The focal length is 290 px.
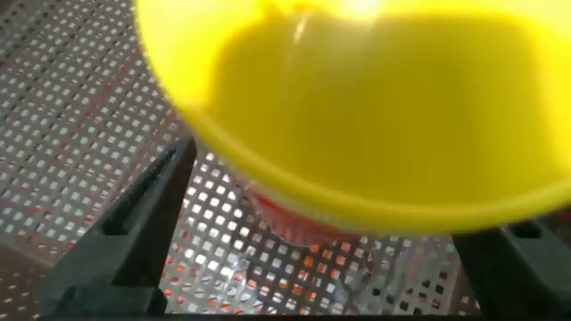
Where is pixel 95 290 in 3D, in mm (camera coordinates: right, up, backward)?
(-43, -29, -66)

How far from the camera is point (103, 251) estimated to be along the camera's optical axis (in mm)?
76

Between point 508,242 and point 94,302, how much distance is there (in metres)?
0.104

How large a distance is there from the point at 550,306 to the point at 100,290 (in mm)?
103

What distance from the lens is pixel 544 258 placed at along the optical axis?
0.073m

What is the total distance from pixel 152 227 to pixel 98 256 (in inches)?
0.67

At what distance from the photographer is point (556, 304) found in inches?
2.57

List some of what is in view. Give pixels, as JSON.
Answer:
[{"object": "basket floor", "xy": [80, 116]}, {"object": "yellow lid", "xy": [358, 116]}]

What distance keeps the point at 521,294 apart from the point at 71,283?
10.9 centimetres

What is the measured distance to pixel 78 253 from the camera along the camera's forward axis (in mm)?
75

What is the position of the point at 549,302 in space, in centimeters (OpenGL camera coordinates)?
(6.0, -3.2, -6.6)

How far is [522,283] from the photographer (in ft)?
0.239

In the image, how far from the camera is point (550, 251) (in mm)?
75

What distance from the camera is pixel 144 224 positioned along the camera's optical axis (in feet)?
0.279

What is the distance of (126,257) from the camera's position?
0.246ft
